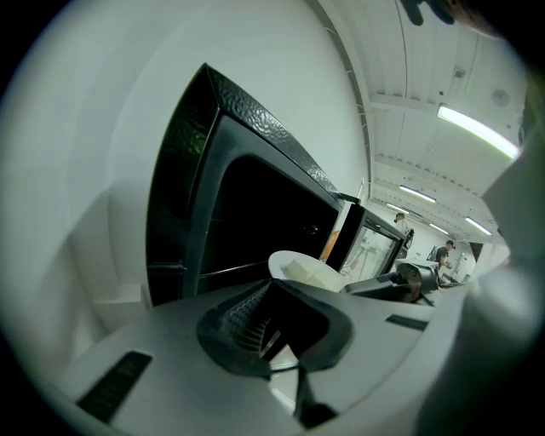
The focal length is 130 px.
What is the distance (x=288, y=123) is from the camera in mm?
652

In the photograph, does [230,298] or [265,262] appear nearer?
[230,298]

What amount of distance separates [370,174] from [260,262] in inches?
188.36

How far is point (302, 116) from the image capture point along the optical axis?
0.70m

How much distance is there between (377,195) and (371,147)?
2620 mm

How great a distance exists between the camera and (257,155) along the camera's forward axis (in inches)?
3.12

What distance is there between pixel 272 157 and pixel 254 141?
0.065 ft

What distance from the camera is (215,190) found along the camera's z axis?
68 millimetres

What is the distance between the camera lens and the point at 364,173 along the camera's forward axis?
3.02 meters

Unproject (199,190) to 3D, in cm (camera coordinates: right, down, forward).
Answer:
(-3.8, -1.4, 6.1)

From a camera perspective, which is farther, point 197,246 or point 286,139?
point 286,139

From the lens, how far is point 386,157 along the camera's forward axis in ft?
7.80

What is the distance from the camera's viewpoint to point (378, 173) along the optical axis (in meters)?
3.08

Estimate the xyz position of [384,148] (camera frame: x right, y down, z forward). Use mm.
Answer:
(2517, -1557, 2134)

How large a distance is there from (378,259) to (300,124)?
864 millimetres

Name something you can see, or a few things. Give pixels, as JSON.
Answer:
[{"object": "plate", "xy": [311, 272]}]

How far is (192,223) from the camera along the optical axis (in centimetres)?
6.3

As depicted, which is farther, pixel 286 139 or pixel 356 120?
pixel 356 120
